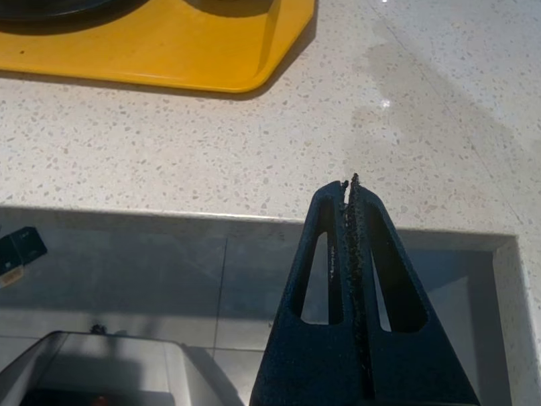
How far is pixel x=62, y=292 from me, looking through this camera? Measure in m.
It's 1.135 metres away.
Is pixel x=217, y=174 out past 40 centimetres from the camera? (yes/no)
no
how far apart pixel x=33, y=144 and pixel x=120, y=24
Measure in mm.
Roughly 121 millimetres.
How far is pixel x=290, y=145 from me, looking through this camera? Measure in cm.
31.1 centimetres from the camera.
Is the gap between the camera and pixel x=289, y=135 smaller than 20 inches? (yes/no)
yes
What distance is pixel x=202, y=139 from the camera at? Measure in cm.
31.4 centimetres or so.
